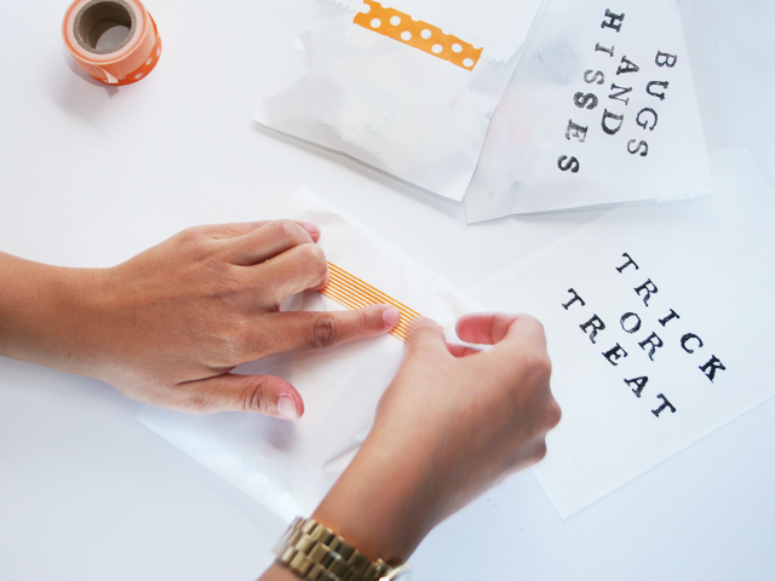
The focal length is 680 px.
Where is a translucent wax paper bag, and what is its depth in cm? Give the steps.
Location: (319, 379)
Endpoints: (239, 488), (406, 256)
Size in the image = sqrt((406 - 239)^2 + (488 - 256)^2) = 286 px
Actual size ≈ 15.5 cm
Distance from the camera = focal length * actual size / size in the image = 680 * 15.5 / 286 = 36.9 cm
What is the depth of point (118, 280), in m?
0.366
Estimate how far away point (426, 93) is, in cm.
41.4
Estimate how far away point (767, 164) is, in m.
0.425
